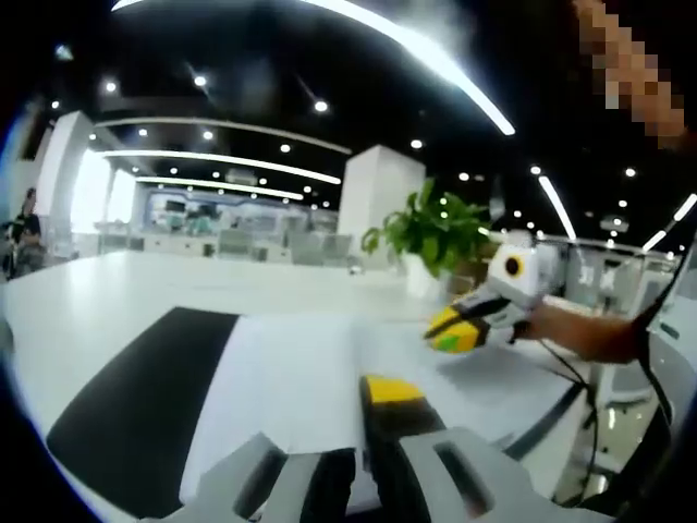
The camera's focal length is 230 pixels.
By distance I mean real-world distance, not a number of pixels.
Q: What is the direct line distance between pixel 361,170 and pixel 393,175?
A: 0.47 m
Q: distance from camera to pixel 361,170?
A: 2.98 m
Q: Need the farther of pixel 506,417 and pixel 425,111 from the camera.
A: Pixel 425,111
Q: Please determine how far apart pixel 425,111 and pixel 431,122 are.
A: 0.23 m
Q: What depth does the camera see pixel 445,81 at?
A: 1.68 m
